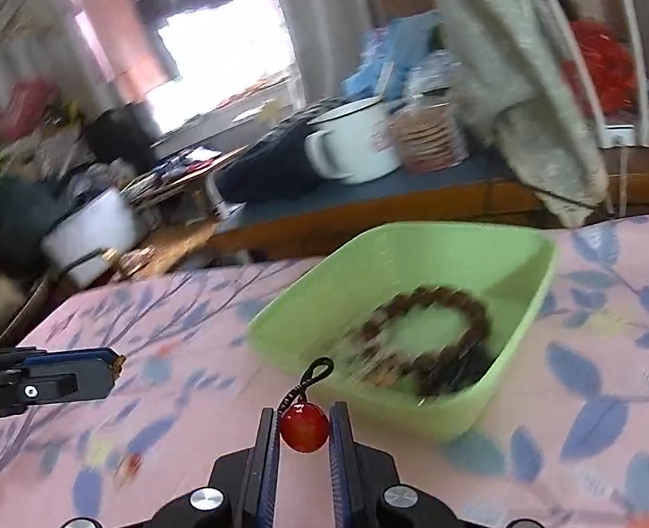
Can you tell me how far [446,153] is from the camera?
1.397 ft

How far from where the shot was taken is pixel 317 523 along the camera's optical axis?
183 millimetres

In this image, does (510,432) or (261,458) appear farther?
(510,432)

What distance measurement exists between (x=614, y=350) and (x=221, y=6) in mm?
2043

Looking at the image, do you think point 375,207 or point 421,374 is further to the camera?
point 375,207

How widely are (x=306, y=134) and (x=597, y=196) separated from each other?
328 mm

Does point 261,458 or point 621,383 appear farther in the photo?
point 621,383

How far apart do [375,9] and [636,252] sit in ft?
4.380

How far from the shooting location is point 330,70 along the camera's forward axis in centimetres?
151.1

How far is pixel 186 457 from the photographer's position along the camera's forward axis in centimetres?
25.6

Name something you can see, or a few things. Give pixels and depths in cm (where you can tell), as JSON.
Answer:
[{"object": "brown bead bracelet", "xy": [428, 331]}, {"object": "green tray", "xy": [522, 264], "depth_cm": 27.0}, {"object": "red bead charm", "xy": [304, 429], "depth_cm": 11.6}, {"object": "white enamel mug", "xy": [357, 140], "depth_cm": 45.4}]

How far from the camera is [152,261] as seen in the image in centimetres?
157.3

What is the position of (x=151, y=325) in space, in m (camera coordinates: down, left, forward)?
(0.072, 0.211, 0.467)

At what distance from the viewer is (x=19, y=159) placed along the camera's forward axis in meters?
1.878

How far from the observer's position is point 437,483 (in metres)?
0.182

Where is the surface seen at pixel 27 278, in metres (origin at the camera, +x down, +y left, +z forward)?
(0.019, 1.333, 1.516)

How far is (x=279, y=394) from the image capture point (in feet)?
0.930

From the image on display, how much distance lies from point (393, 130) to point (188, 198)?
157.7 cm
